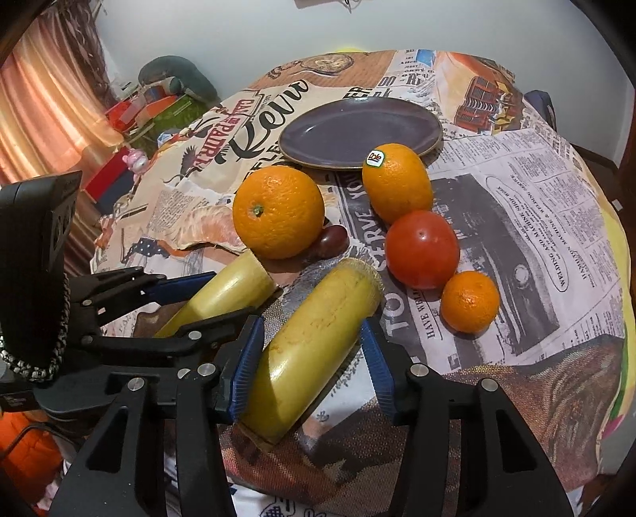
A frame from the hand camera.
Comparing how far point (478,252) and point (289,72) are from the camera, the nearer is point (478,252).
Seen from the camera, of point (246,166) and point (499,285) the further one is point (246,166).
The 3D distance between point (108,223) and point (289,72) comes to 668 mm.
